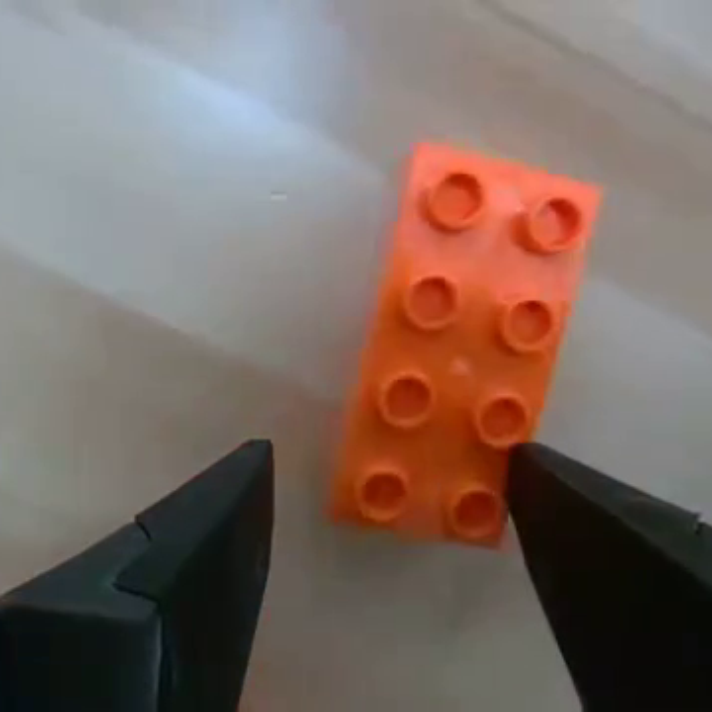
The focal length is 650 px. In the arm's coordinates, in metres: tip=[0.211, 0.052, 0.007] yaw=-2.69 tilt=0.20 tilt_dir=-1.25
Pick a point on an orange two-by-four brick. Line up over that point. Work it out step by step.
Orange two-by-four brick: at (463, 347)
Spot straight below the gripper: (401, 468)
Gap right in the picture ≈ 0.009 m
Gap up in the picture ≈ 0.021 m
Picture right, in the arm's axes = (cos(yaw), sin(yaw)) = (cos(-2.69), sin(-2.69)) = (-0.900, -0.436)
Picture up, in the arm's axes = (-sin(yaw), cos(yaw)) = (0.436, -0.900)
Move = gap right * picture right + gap up * picture up = 0.009 * (-0.900, -0.436) + 0.021 * (0.436, -0.900) = (0.001, -0.023) m
Target = tip + move = (0.211, 0.052) + (0.001, -0.023) = (0.212, 0.029) m
Distance to move = sqrt(0.001^2 + (-0.023)^2) = 0.023 m
Lined up already (within 0.02 m)? 0.023 >= 0.02, so no
